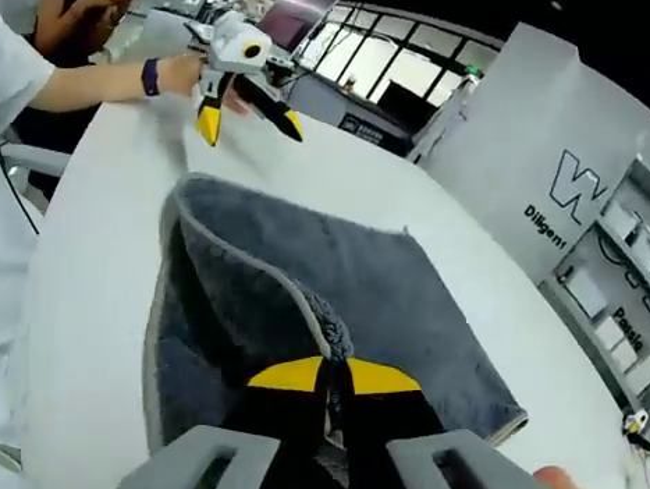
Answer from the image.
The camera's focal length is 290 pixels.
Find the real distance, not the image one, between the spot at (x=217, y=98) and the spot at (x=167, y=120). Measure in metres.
0.139 meters
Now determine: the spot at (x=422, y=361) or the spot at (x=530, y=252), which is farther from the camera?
The spot at (x=530, y=252)
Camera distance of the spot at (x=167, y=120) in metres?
0.386 meters
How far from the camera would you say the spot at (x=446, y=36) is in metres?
3.280 meters
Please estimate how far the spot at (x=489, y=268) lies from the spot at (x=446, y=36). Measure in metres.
4.284 meters
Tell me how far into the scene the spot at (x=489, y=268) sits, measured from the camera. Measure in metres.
0.667 meters
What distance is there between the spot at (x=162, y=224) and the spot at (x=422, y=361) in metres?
0.282 meters
